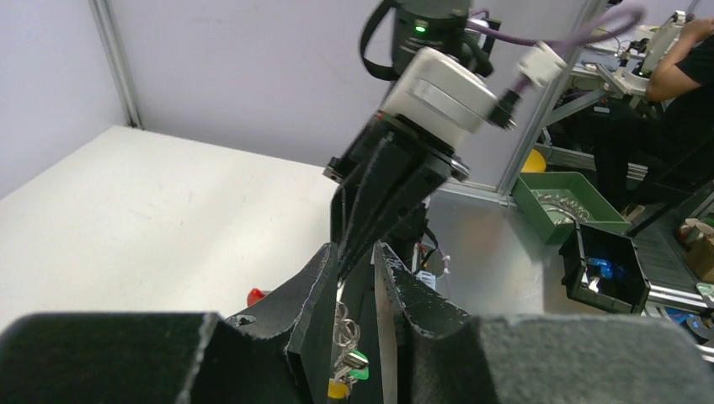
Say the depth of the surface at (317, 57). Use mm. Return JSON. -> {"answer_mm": 807}
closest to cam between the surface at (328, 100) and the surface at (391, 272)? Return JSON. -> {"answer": "surface at (391, 272)"}
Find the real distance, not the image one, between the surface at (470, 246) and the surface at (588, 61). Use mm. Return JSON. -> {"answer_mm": 1865}
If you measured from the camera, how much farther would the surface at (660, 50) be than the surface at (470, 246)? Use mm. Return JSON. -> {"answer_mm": 825}
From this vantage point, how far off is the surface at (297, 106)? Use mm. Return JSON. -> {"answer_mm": 889}
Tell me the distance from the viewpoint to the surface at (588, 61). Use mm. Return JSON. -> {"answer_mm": 2040}
